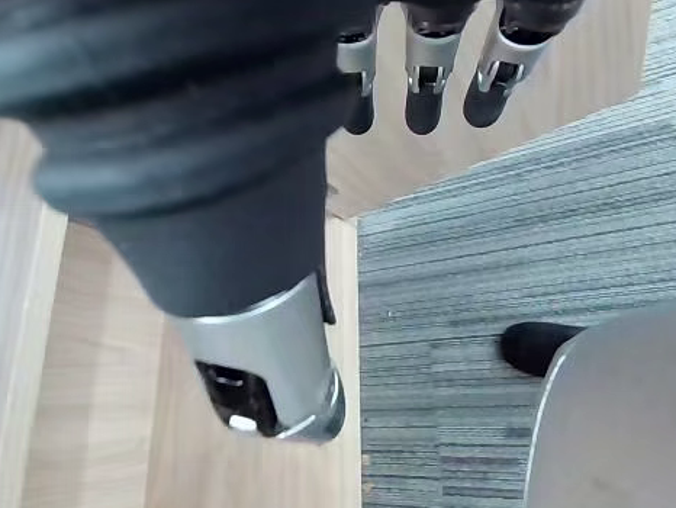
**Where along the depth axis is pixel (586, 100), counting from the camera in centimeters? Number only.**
50.3

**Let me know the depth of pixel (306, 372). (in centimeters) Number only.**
7.9

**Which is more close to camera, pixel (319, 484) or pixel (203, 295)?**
pixel (203, 295)

